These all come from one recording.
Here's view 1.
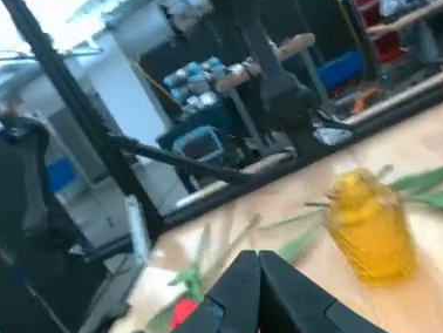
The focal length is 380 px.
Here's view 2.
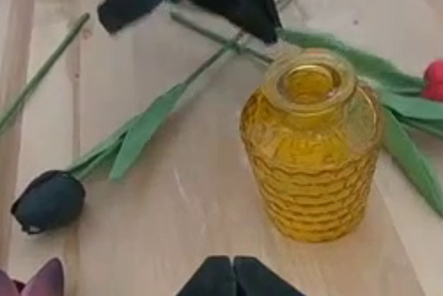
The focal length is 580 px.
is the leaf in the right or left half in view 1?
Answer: right
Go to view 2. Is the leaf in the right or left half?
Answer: left
